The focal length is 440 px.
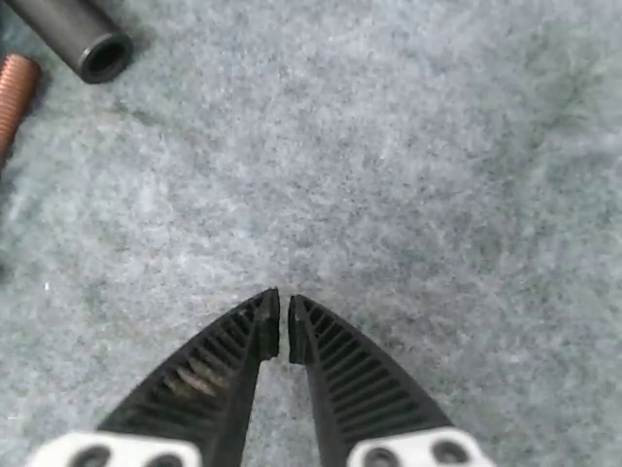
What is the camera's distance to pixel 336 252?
0.438 ft

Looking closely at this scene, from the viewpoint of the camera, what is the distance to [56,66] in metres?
0.134

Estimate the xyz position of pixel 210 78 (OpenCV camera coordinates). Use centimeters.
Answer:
(-3.4, -4.8, 13.6)

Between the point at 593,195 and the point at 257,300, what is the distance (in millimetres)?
107

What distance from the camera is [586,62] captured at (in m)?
0.136

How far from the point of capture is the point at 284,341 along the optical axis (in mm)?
130

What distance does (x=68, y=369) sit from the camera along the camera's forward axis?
0.422 feet

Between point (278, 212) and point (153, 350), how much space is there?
5.5cm

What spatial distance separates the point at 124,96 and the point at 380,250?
0.299 ft

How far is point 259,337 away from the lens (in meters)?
0.111

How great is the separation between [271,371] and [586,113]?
0.409 ft

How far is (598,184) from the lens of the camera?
13.5 cm

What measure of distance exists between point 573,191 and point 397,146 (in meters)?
0.056

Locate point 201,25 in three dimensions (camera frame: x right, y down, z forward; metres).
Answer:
(-0.037, -0.065, 0.137)

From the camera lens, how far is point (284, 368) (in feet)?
0.427

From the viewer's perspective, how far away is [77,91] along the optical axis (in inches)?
5.27

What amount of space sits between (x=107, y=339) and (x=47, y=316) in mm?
19

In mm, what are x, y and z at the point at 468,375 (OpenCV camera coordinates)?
(44, 42, 131)
